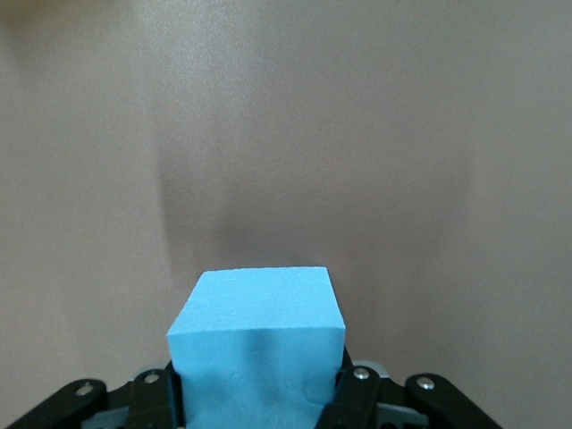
Question: What's the depth to pixel (x=61, y=247)? Give it in m. Tell me briefly.
Answer: By my estimate, pixel (x=61, y=247) is 0.168 m from the camera.

Question: Can you tell how far pixel (x=466, y=258) is from the camera? Give it in m. Tell me briefly.
Answer: The picture puts pixel (x=466, y=258) at a depth of 0.174 m.

Question: How far off is pixel (x=150, y=248) from whoever took this picture? Give it in m. Use a full sentence.
Answer: In this image, the depth of pixel (x=150, y=248) is roughly 0.169 m.

Question: What depth does the camera see pixel (x=449, y=413) at? Give it in m. Tell me briefly.
Answer: Pixel (x=449, y=413) is at a depth of 0.092 m.

Question: I want to know how far pixel (x=447, y=248) is from the camera. Give it in m. Tell me briefly.
Answer: The distance from the camera to pixel (x=447, y=248) is 0.172 m.

Question: Length of the straight line joining pixel (x=61, y=247) and pixel (x=466, y=258)? Give it in m. Tell me briefly.
Answer: The distance separating pixel (x=61, y=247) and pixel (x=466, y=258) is roughly 0.201 m.

Question: distance from camera to pixel (x=98, y=52)? Give it in m. Tell me briefly.
Answer: From the lens, pixel (x=98, y=52) is about 0.151 m away.

